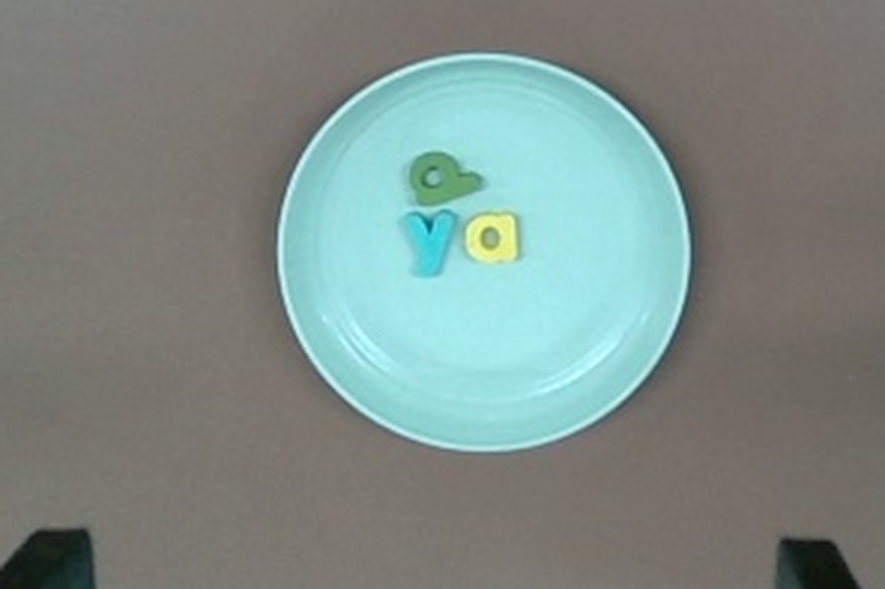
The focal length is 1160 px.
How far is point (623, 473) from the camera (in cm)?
60.2
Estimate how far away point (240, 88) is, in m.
0.57
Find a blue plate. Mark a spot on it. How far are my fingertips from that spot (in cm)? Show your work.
Where the fingertips would meet: at (445, 563), depth ≈ 16.4 cm
Blue plate: at (485, 255), depth ≈ 57.6 cm
Ahead = object depth − fingertip depth = 57.6 − 16.4 = 41.2 cm
Right of the fingertips ≈ -0.7 cm
Down from the fingertips ≈ -0.3 cm
Distance = √(ahead² + right² + down²) = √(41.2² + (-0.7)² + (-0.3)²) = 41.2 cm
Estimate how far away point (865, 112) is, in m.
0.57
